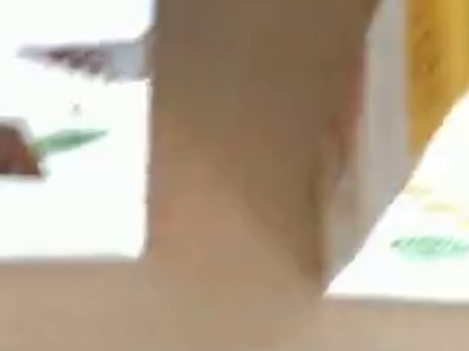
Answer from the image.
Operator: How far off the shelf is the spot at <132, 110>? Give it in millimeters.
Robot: 101 mm
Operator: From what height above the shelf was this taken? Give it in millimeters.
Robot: 295 mm
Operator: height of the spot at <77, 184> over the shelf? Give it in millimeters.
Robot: 64 mm
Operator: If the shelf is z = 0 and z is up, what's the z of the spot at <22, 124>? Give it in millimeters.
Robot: 98 mm
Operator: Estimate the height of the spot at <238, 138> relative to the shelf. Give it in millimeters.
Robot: 0 mm
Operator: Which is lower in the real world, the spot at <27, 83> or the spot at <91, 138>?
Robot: the spot at <91, 138>
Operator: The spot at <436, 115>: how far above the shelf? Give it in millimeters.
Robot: 117 mm
